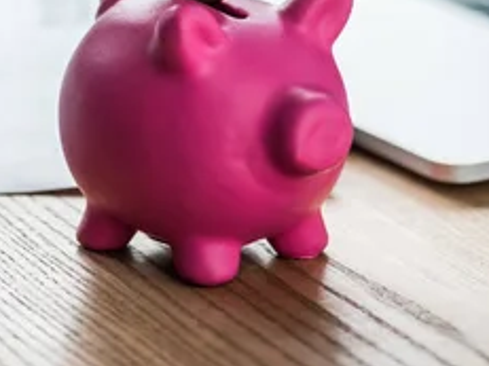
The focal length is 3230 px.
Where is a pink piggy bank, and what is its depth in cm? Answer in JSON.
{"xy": [208, 123], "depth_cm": 82.7}
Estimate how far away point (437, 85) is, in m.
0.96
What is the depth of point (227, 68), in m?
0.83
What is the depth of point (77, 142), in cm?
85.2
